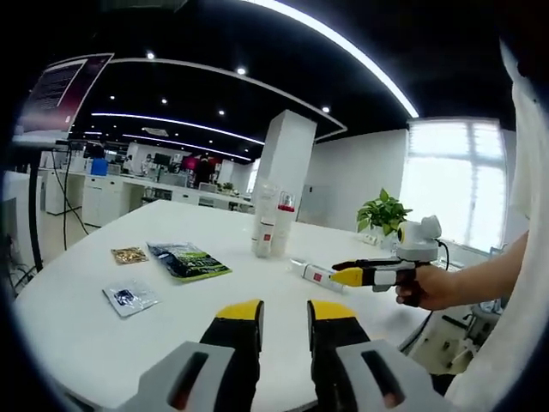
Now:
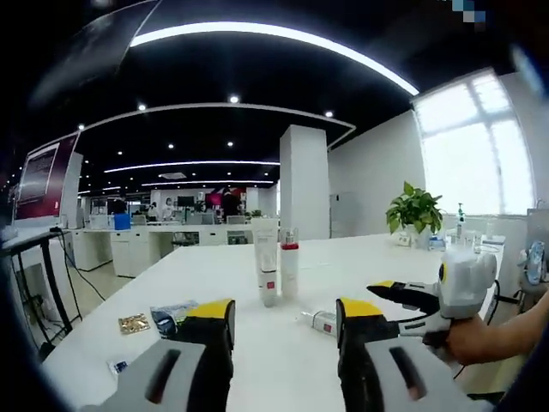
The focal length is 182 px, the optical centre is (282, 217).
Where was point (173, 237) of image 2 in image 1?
[144, 193]
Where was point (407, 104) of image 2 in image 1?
[404, 123]
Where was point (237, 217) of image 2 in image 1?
[209, 185]
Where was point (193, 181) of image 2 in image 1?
[174, 141]
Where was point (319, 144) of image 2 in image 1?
[307, 135]
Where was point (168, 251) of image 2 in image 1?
[137, 206]
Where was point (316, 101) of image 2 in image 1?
[318, 95]
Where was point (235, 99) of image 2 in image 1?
[242, 71]
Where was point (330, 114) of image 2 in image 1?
[327, 110]
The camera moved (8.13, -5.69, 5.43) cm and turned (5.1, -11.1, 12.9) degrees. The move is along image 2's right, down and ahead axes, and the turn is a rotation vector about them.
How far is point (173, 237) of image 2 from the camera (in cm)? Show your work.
In image 1: (144, 193)
Lens distortion: too large to triangulate
Depth by eye ≈ 302.8 cm
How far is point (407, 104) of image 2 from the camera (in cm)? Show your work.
In image 1: (404, 123)
Lens distortion: too large to triangulate
Depth by eye ≈ 186.1 cm
